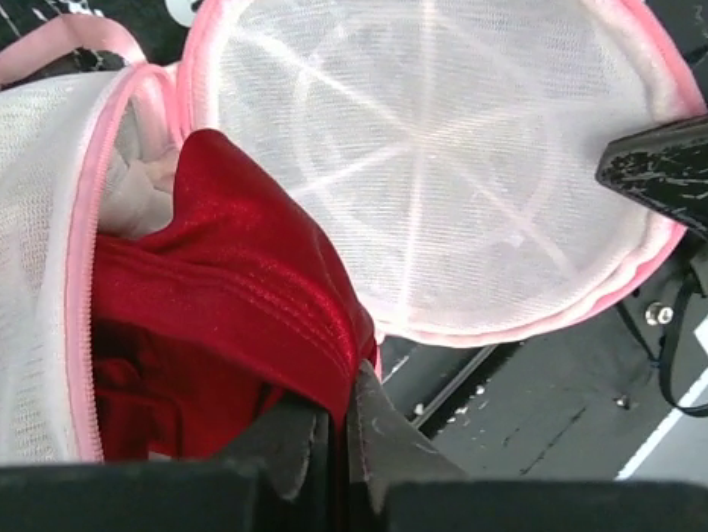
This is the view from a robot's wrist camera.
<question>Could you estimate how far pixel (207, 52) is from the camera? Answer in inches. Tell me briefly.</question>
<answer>From where the picture was taken, pixel (207, 52) is about 7.0 in away.</answer>
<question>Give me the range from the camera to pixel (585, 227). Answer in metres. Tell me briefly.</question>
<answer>Pixel (585, 227) appears at a camera distance of 0.181 m.</answer>
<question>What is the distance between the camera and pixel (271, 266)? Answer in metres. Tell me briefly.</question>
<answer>The camera sees pixel (271, 266) at a depth of 0.126 m.</answer>
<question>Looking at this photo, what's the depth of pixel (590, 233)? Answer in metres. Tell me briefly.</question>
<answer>The distance from the camera to pixel (590, 233) is 0.181 m.</answer>
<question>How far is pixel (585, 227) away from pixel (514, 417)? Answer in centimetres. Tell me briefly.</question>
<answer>Pixel (514, 417) lies at a distance from pixel (585, 227) of about 16.5 cm.</answer>
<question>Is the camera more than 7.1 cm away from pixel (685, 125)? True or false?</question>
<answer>True.</answer>
